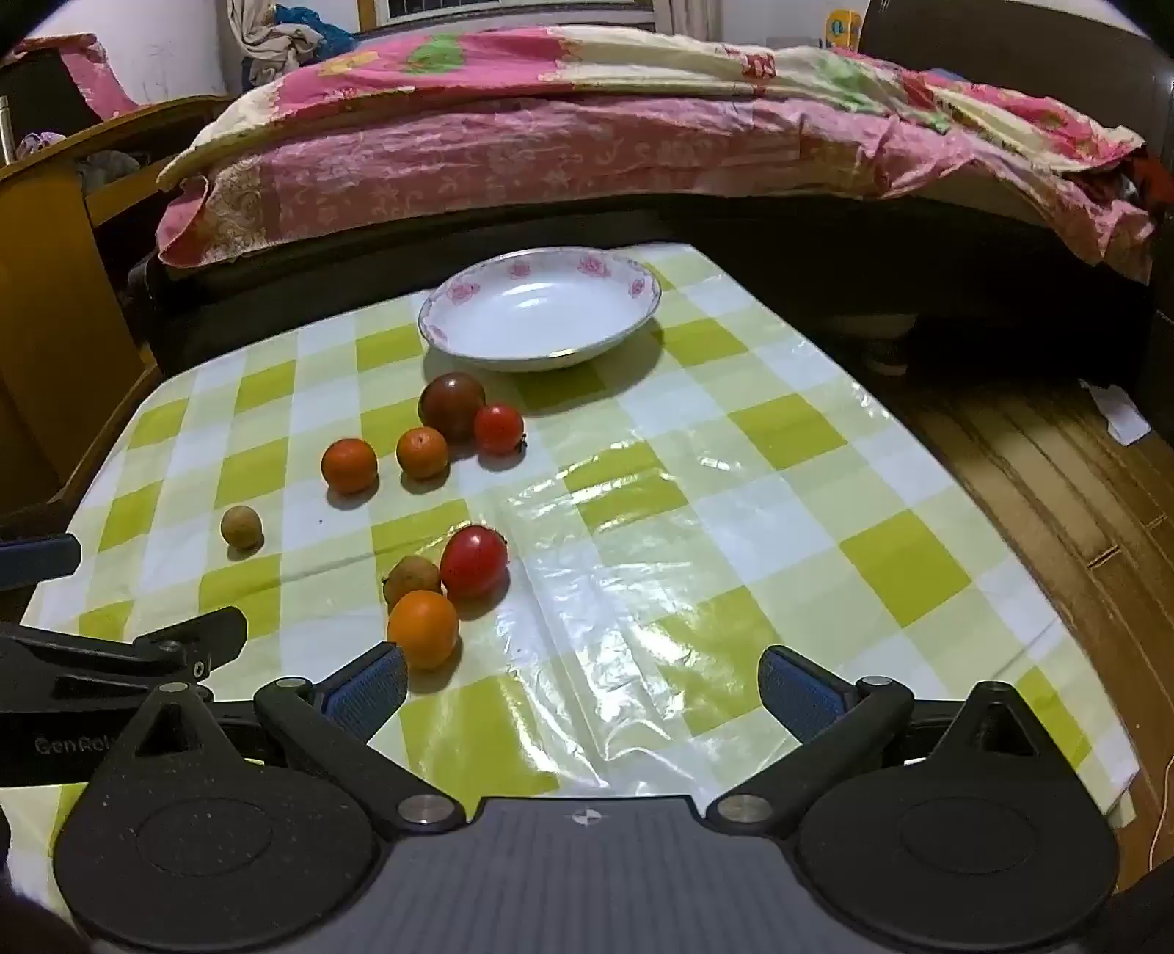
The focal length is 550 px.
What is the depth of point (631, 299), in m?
0.402
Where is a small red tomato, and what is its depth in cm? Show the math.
Position in the image: (475, 558)
Edge pixels: (439, 569), (507, 552)
Apparent size = sqrt((507 - 439)**2 + (569 - 552)**2) = 70 px
True size ~ 3.2 cm
Depth = focal length * true size / apparent size = 550 * 3.2 / 70 = 25.1 cm
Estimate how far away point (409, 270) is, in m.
0.460
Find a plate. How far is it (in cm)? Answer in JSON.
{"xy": [536, 310], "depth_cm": 42.0}
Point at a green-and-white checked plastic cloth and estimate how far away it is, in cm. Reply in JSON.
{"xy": [711, 498], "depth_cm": 28.4}
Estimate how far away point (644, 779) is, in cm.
18.9
